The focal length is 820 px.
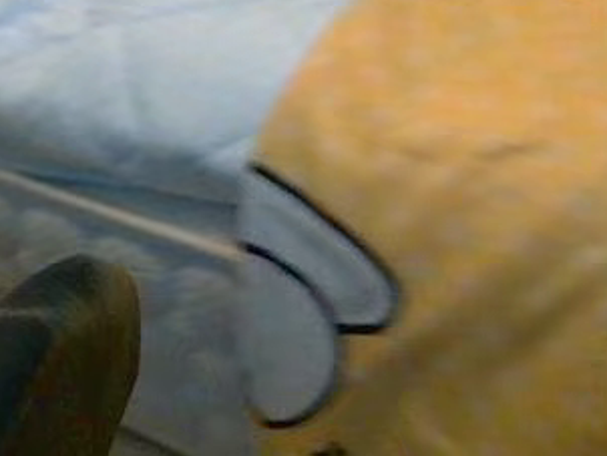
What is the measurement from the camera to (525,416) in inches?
14.33

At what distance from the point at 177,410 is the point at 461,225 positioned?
278 millimetres

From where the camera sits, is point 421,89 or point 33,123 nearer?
point 421,89

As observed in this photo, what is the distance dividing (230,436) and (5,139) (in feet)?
0.782

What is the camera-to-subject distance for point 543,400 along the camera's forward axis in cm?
35.6

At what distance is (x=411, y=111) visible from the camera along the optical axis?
15.63 inches

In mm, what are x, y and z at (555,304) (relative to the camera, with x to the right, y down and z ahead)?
(107, 33, 347)

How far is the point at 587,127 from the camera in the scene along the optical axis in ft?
1.168

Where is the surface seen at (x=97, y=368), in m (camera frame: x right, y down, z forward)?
(-0.022, 0.015, 0.088)

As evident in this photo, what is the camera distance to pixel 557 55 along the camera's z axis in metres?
0.395

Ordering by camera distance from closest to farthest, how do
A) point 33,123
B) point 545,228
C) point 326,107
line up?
point 545,228, point 326,107, point 33,123

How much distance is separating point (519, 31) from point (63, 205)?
0.293 m

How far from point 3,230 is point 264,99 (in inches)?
8.89

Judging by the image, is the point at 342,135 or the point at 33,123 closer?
the point at 342,135

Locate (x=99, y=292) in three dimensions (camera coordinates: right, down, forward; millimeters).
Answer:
(-22, 7, 89)

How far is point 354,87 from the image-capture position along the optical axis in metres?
0.422

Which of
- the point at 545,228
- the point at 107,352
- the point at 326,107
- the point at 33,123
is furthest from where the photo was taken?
the point at 33,123

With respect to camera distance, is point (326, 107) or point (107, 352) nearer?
point (107, 352)

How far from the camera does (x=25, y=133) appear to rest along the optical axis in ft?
1.692

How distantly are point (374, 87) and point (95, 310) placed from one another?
345mm

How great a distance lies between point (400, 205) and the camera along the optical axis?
1.259 ft

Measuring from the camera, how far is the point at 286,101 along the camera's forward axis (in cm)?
43.7

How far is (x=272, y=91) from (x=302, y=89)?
23 millimetres
